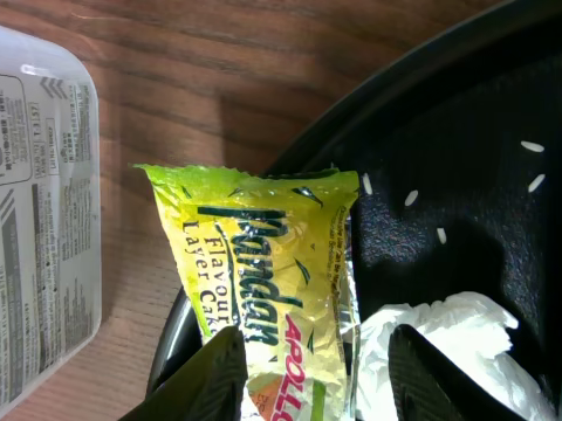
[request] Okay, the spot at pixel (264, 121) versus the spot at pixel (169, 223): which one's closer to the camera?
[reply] the spot at pixel (169, 223)
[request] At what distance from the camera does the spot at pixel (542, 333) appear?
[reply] 4.7in
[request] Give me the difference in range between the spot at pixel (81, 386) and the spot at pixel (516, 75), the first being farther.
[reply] 2.5in
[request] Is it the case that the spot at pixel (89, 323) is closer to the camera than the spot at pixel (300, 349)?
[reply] no
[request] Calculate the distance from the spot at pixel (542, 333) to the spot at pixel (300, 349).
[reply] 3.3in
